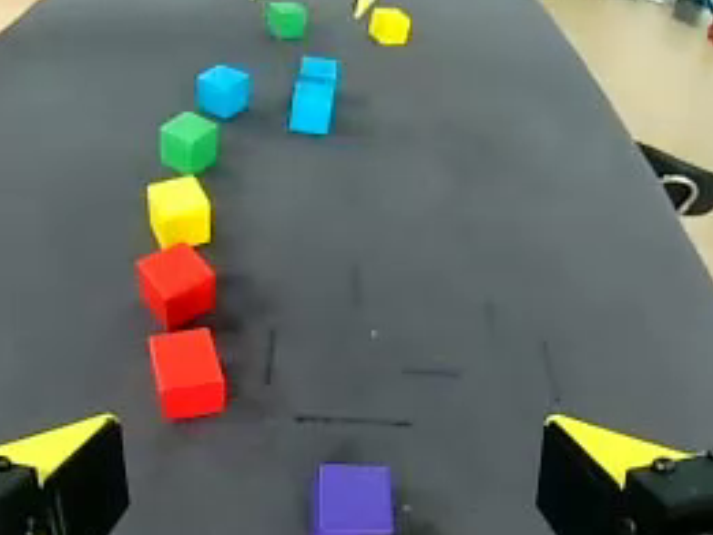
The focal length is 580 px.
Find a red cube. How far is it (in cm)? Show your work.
Pixel: (176, 277)
Edges: (146, 299), (210, 268)
Span in pixels = sqrt((210 - 146)^2 + (299 - 268)^2) = 71 px
Actual span: about 3.7 cm
Distance = focal length * actual span / span in pixels = 580 * 3.7 / 71 = 30.2 cm
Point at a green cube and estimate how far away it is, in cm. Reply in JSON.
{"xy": [187, 135], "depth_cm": 37.5}
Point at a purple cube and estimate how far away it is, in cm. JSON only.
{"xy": [351, 495], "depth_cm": 21.5}
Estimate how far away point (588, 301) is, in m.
0.366
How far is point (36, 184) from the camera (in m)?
0.356
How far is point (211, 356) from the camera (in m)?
0.253
